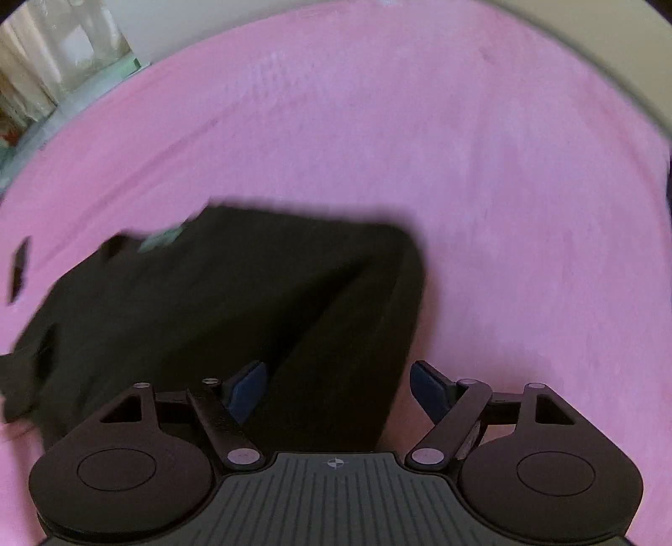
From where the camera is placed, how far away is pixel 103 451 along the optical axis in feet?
0.159

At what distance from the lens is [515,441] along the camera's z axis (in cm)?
5.9

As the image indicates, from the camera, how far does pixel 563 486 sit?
4.1cm

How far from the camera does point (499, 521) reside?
38 millimetres

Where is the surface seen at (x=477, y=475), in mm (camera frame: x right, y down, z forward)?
(28, 36, 51)

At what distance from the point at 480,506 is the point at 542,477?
0.053 feet

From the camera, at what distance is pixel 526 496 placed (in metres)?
0.042

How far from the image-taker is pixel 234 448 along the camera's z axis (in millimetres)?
61

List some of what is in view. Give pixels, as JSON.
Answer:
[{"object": "pink blanket", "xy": [524, 209]}, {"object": "pale label", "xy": [161, 237]}]

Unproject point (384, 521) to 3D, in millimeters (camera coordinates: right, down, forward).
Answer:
(7, 38, 42)

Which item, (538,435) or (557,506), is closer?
(557,506)

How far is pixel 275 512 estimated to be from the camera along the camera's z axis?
0.043 m

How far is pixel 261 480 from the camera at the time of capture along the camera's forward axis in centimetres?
5.2

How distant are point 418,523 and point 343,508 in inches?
0.52

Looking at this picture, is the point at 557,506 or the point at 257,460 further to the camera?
the point at 257,460

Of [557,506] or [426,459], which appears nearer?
[557,506]

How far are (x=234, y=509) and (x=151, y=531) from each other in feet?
0.052
